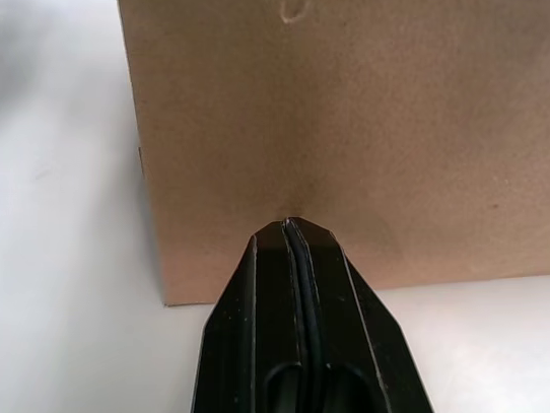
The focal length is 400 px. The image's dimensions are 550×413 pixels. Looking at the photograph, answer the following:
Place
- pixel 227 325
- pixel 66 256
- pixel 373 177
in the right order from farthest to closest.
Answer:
pixel 66 256 → pixel 373 177 → pixel 227 325

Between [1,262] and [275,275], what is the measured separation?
11.2cm

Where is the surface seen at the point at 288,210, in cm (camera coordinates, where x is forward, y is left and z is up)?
(9.3, -0.3, -0.1)

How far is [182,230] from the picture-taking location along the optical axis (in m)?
0.095

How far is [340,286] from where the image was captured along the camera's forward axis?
6.7 cm

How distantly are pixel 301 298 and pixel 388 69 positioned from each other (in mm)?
42

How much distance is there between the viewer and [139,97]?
6.9cm

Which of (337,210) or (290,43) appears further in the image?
(337,210)

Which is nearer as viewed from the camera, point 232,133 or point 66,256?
point 232,133

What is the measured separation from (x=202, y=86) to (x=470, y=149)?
54mm

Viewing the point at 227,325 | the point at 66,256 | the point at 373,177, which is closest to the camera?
the point at 227,325

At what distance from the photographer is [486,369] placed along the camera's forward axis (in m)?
0.118

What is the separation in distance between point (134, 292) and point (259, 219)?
0.056 meters

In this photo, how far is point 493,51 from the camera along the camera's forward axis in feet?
0.236

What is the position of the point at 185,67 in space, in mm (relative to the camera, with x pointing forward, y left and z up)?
(67, 15, 24)

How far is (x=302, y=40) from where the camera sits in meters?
0.066

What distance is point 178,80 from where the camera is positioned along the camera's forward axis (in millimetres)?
68

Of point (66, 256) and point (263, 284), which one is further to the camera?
point (66, 256)

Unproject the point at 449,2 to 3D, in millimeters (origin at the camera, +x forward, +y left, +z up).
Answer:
(66, -29, 34)

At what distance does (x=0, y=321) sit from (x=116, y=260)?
38mm

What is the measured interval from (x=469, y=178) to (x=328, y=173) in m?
0.030

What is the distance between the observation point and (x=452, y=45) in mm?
71

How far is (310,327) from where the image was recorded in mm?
62
